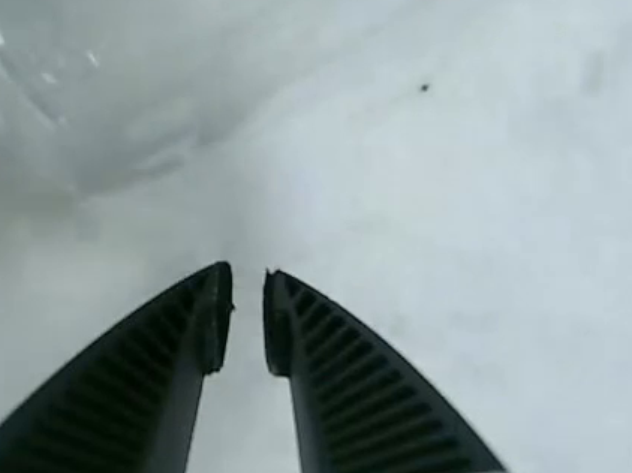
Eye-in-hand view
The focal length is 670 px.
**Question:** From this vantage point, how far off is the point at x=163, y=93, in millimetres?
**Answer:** 126 millimetres

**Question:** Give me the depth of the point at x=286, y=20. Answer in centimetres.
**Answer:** 12.3 centimetres

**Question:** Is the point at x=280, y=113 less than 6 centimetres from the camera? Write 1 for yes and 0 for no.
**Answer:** 0

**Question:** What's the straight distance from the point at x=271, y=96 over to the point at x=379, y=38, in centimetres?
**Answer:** 2.3 centimetres

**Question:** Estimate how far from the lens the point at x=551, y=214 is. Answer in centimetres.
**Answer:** 13.9 centimetres

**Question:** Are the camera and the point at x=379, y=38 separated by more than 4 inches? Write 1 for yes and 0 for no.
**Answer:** 1

